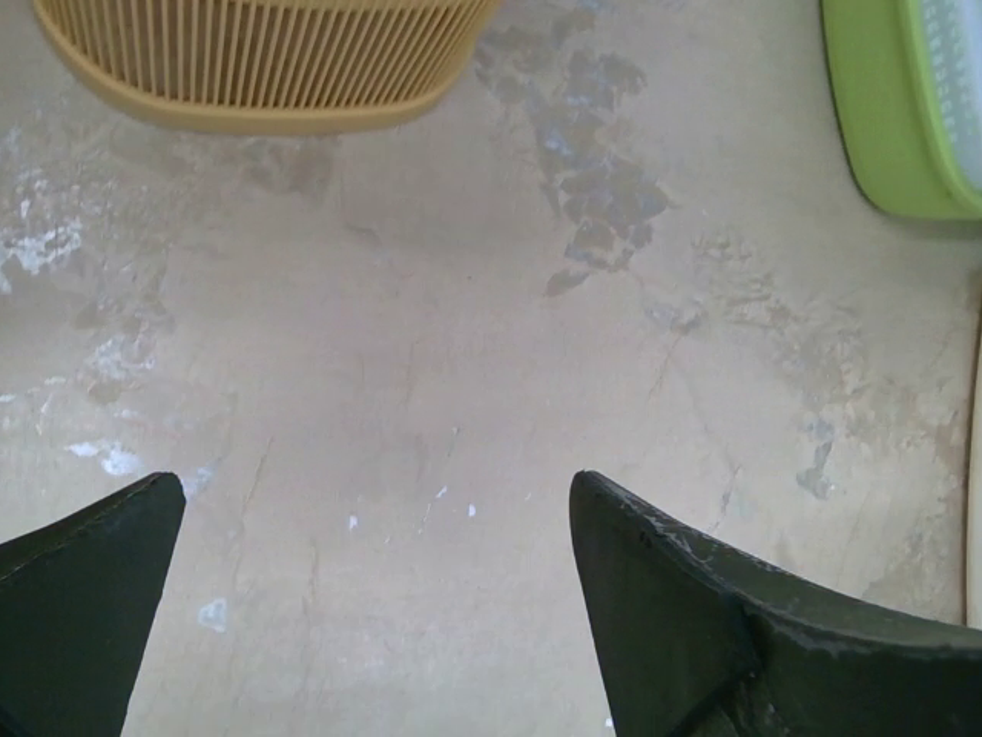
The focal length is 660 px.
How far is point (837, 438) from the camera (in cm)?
48.4
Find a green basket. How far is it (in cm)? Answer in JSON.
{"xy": [910, 177], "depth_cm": 45.3}
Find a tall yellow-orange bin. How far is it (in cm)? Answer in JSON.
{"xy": [255, 68], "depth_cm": 30.4}
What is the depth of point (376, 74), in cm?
32.7
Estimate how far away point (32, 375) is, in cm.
31.9
